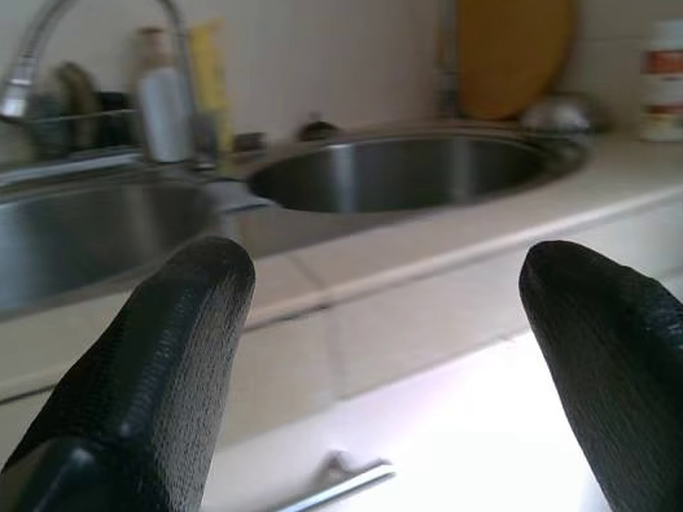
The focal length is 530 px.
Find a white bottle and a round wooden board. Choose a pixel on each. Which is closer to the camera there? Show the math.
White bottle: at (668, 81), depth ≈ 58.8 cm
Round wooden board: at (512, 22), depth ≈ 79.6 cm
Compare the depths: 58.8 < 79.6
Closer: white bottle
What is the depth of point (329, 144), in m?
0.764
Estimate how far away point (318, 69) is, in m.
0.832
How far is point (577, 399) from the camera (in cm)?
8.2
